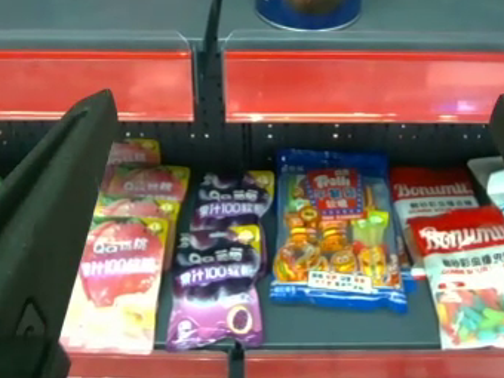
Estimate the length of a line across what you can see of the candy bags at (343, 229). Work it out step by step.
True span ≈ 14.9 cm
Edges: (279, 226), (395, 233)
Span in pixels = √((395 - 279)² + (233 - 226)²) = 116 px
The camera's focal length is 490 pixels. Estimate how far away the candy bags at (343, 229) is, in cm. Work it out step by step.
Distance = focal length × true span / span in pixels = 490 × 14.9 / 116 = 62.9 cm
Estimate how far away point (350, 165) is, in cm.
70.0
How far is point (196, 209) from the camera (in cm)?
66.6
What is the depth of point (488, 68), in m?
0.258
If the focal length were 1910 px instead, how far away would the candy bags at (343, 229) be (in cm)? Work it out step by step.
Distance = focal length × true span / span in pixels = 1910 × 14.9 / 116 = 245.3 cm
